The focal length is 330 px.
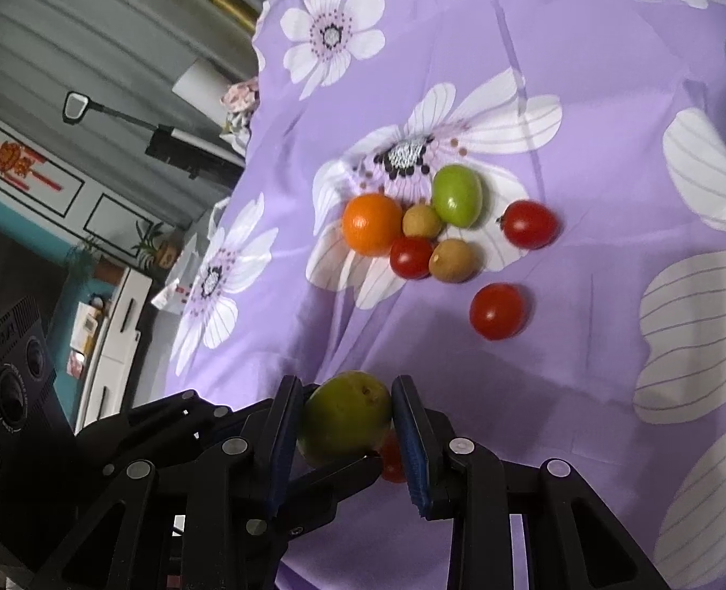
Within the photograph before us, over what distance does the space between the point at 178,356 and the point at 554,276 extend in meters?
0.438

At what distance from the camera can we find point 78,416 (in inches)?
54.43

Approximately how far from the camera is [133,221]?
1.943m

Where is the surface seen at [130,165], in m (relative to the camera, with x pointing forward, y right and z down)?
(1.602, -1.468, -0.835)

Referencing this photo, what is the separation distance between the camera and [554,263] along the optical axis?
6.20 inches

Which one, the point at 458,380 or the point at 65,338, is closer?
the point at 458,380

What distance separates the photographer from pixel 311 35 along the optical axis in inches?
18.89

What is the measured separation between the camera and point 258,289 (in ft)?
1.087

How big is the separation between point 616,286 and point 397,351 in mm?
132

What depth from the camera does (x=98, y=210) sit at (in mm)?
1725

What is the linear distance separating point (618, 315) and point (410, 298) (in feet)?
0.418

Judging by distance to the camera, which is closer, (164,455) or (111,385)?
(164,455)

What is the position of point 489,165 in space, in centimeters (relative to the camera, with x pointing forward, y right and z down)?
(20.0, 8.7, -8.8)

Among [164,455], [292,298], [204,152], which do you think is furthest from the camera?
[204,152]

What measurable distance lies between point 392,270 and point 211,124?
1485 mm

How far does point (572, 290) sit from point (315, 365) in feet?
0.540

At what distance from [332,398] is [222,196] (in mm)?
2060

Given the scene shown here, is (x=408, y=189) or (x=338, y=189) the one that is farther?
(x=338, y=189)

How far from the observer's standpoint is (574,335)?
0.136 meters

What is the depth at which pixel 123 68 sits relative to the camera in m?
0.923

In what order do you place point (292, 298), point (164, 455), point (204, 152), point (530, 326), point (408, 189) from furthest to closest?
1. point (204, 152)
2. point (292, 298)
3. point (408, 189)
4. point (530, 326)
5. point (164, 455)

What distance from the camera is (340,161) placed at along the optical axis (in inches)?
10.61

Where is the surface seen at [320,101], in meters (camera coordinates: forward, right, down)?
(0.462, -0.065, -0.311)
